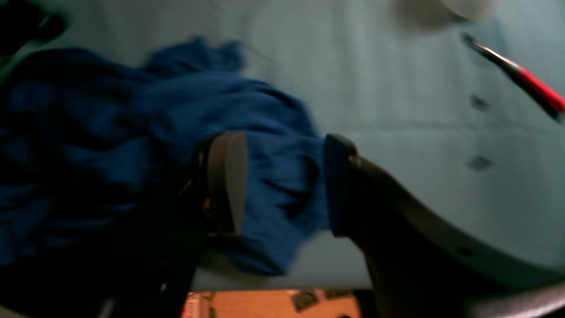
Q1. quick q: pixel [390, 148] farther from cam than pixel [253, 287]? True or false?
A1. True

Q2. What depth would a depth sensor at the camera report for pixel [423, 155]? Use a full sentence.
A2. The depth of pixel [423, 155] is 29.1 centimetres.

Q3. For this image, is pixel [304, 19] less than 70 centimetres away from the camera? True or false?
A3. True

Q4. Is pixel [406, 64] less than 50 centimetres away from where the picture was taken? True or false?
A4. True

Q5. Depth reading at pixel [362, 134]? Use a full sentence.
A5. Measured from the camera, pixel [362, 134] is 29.0 centimetres away.

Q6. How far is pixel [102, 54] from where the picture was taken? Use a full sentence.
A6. Pixel [102, 54] lies at roughly 28.1 centimetres from the camera.

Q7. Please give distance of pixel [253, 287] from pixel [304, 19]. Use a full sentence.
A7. The segment joining pixel [253, 287] and pixel [304, 19] has a length of 32.8 centimetres.

